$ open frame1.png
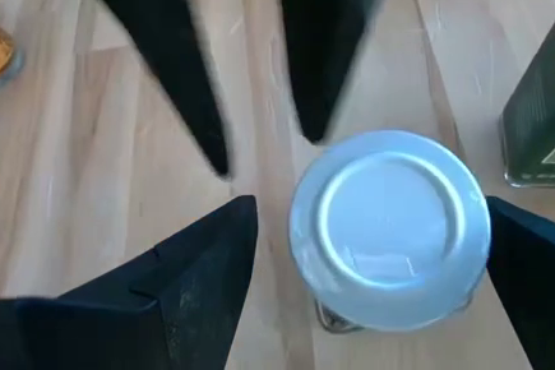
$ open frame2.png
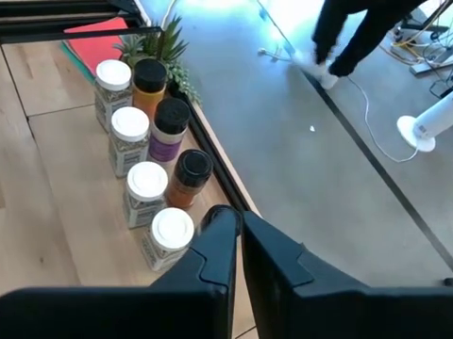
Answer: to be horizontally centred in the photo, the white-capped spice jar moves right.
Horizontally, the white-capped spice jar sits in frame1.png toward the right.
